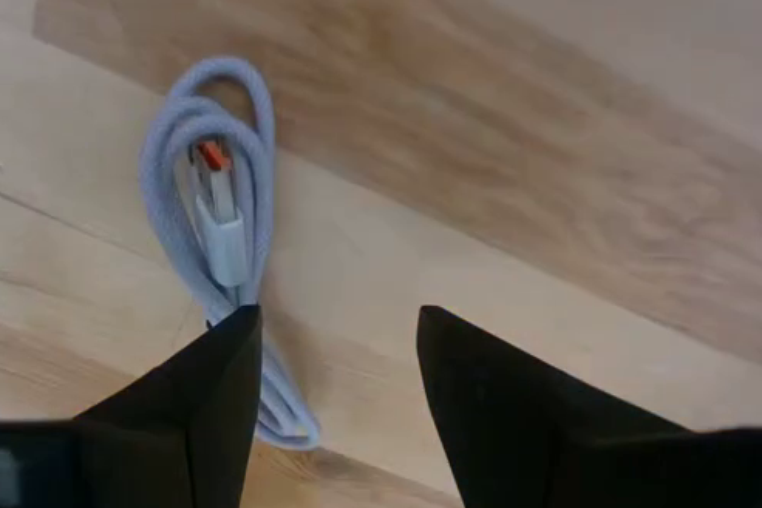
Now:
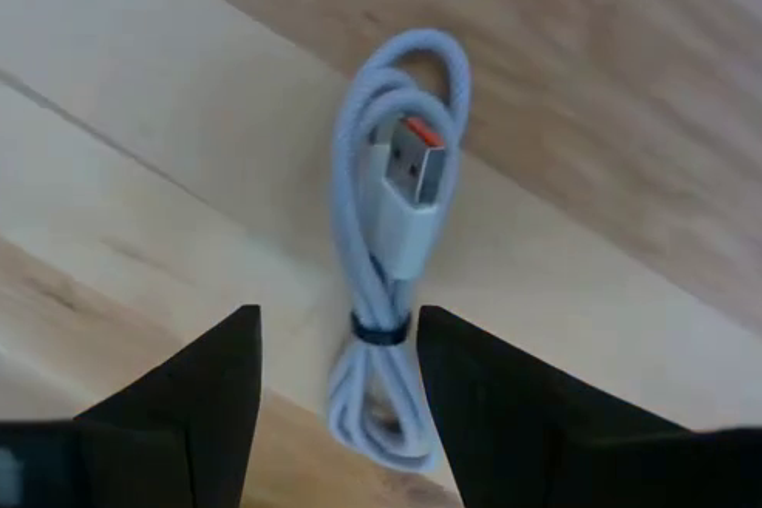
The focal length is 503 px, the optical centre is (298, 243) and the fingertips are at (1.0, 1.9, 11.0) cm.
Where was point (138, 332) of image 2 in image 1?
[39, 354]
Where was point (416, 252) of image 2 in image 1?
[235, 260]
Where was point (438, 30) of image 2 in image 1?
[234, 53]
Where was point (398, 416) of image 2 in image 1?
[263, 399]
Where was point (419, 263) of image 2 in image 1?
[245, 268]
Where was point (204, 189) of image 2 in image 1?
[68, 214]
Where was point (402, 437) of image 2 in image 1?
[276, 419]
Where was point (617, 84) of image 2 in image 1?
[404, 79]
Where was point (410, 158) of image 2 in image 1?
[206, 180]
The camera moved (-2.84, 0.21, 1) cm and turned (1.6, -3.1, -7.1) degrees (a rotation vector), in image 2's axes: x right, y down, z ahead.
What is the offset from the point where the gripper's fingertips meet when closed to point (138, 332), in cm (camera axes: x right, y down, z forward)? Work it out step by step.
Same point in image 1: (39, 354)
Lens distortion: small
Without the rotation = (39, 354) rotated by (-1.6, 3.1, 7.1) degrees = (59, 335)
Disparity in x = 59 - 138 = -79 px
Pixels from centre = 59 - 298 = -239 px
Depth = (focal length × move right - pixels from centre × move ahead) / disparity = (503 × (-2.84) - (-239) × 1) / (-79) = (-1428.52 - (-239)) / (-79) = -1189.52 / (-79) = 15.1 cm
Right of the camera = (x - centre x) × depth / focal length = (138 - 298) × 15.1 / 503 = -4.8 cm
Down from the camera = (y - centre y) × depth / focal length = (332 - 243) × 15.1 / 503 = 2.7 cm
From the fingertips = (right, down, depth) - fingertips = (-4.8, 2.7, 15.1) - (1.0, 1.9, 11.0) = (-5.8, 0.8, 4.1) cm
Between the fingers? no
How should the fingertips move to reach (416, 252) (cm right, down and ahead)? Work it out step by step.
Same point in image 1: (235, 260)
Lens distortion: small
Without the rotation = (235, 260) rotated by (-1.6, 3.1, 7.1) degrees = (260, 268)
Disparity in x = 260 - 416 = -156 px
Pixels from centre = 260 - 298 = -38 px
Depth = (focal length × move right - pixels from centre × move ahead) / disparity = (503 × (-2.84) - (-38) × 1) / (-156) = (-1428.52 - (-38)) / (-156) = -1390.52 / (-156) = 8.9 cm
Right of the camera = (x - centre x) × depth / focal length = (416 - 298) × 8.9 / 503 = 2.1 cm
Down from the camera = (y - centre y) × depth / focal length = (252 - 243) × 8.9 / 503 = 0.2 cm
From the fingertips = (right, down, depth) - fingertips = (2.1, 0.2, 8.9) - (1.0, 1.9, 11.0) = (1.1, -1.7, -2.1) cm
Between the fingers? no
